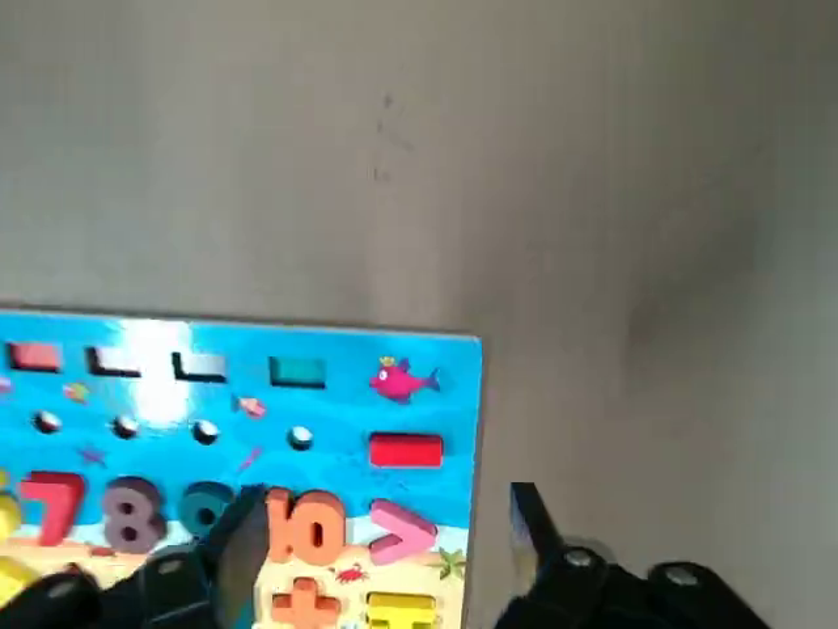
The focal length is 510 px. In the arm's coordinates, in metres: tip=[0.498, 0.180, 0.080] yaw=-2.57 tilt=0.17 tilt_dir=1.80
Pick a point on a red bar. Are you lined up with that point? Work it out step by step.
Red bar: pixel (407, 452)
Where the gripper would land: (410, 396)
Gap right in the image ≈ -0.002 m
Gap up in the image ≈ -0.025 m
Image right, in the arm's axes = (cos(yaw), sin(yaw)) = (cos(-2.57), sin(-2.57)) = (-0.841, -0.541)
Image up, in the arm's axes = (-sin(yaw), cos(yaw)) = (0.541, -0.841)
Move = gap right × image right + gap up × image up = -0.002 × (-0.841, -0.541) + (-0.025) × (0.541, -0.841) = (-0.012, 0.022) m
Goal = tip + move = (0.498, 0.180) + (-0.012, 0.022) = (0.486, 0.202) m
Length of the move = √((-0.012)² + 0.022²) = 0.025 m
Lined up (within 0.02 m)? 0.025 ≥ 0.02, so no
